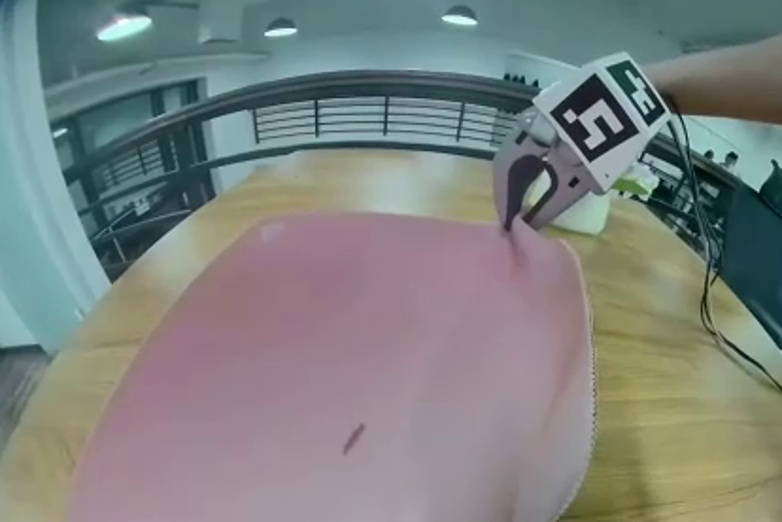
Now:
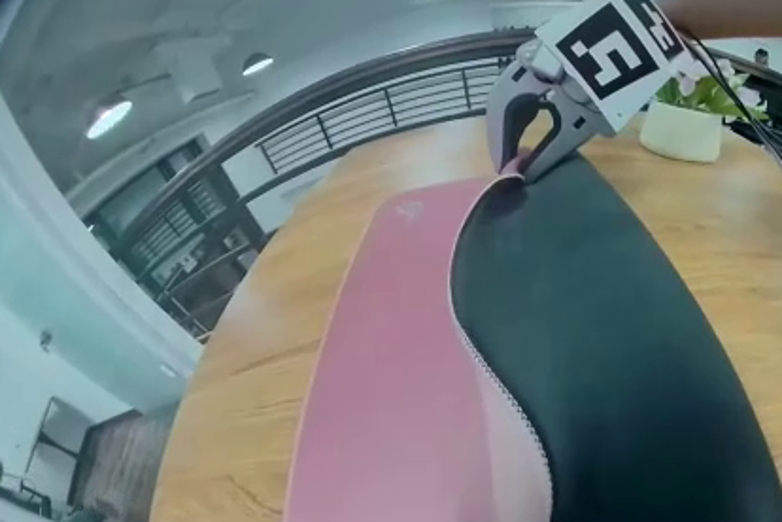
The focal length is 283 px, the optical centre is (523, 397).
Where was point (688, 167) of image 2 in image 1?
[563, 232]
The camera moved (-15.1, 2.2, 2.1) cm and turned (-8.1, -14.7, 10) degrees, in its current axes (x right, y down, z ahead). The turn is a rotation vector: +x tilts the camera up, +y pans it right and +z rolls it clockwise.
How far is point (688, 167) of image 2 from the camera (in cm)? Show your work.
In image 1: (563, 232)
Lens distortion: too large to triangulate
Depth ≈ 34.9 cm
